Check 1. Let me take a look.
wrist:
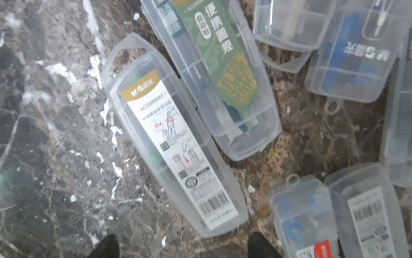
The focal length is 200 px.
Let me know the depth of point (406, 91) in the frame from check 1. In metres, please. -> 0.148
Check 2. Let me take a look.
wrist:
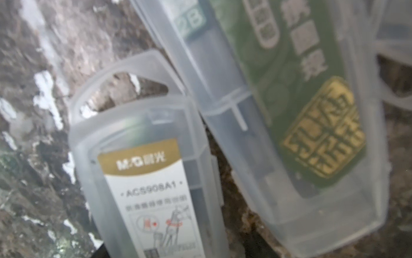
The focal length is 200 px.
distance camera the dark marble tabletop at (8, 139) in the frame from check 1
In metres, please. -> 0.126
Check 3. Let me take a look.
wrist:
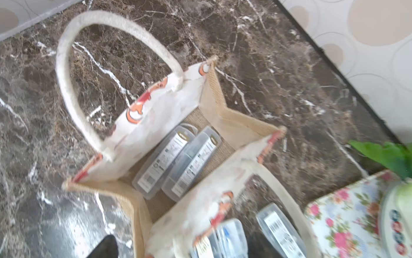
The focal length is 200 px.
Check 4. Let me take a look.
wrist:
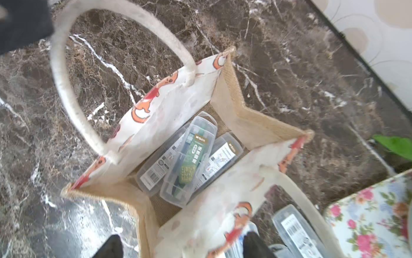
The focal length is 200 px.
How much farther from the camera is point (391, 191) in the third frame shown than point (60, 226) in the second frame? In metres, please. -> 0.302
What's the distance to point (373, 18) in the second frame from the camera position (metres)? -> 0.069
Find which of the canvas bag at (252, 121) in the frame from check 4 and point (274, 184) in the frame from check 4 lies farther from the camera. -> canvas bag at (252, 121) in the frame from check 4
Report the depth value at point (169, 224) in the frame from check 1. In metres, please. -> 0.165
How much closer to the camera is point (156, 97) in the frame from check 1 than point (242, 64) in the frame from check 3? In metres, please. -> 0.311
